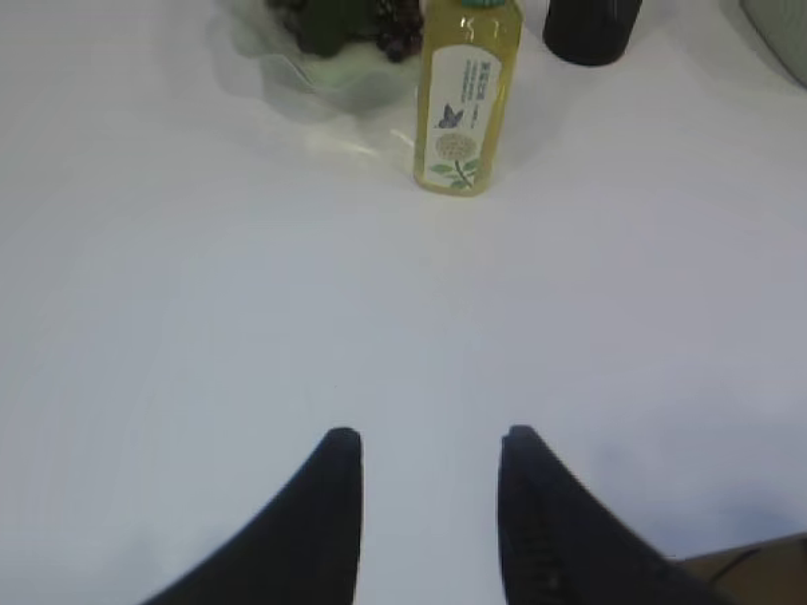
Q: my fingertips and the bottle at pixel (470,46), less than 20 inches apart?
Options: No | Yes
A: Yes
